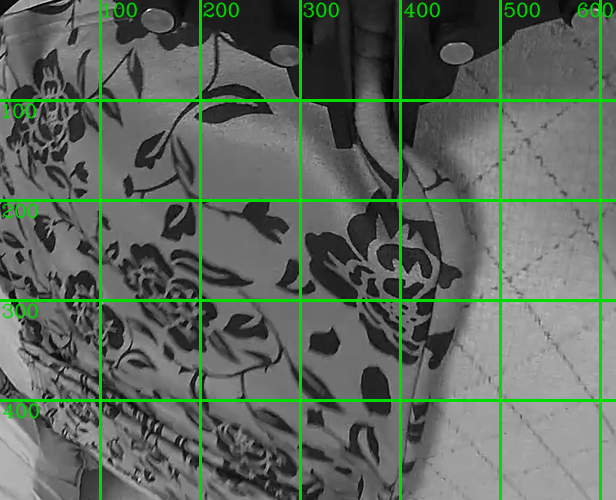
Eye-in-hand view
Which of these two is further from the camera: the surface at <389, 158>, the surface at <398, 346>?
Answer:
The surface at <398, 346>
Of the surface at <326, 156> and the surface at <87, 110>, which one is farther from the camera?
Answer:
The surface at <87, 110>
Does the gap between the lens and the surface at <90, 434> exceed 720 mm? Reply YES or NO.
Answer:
NO
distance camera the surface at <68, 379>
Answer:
About 379 mm
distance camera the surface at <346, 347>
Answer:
About 172 mm
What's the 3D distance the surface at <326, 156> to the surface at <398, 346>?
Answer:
About 76 mm
